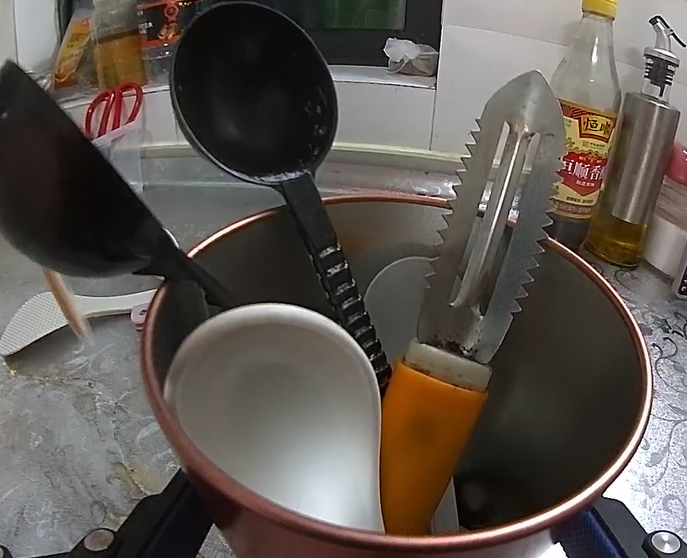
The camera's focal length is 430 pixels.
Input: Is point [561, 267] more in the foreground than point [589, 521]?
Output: no
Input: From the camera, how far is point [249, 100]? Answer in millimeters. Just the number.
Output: 104
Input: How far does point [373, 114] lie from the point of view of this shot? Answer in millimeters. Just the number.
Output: 426
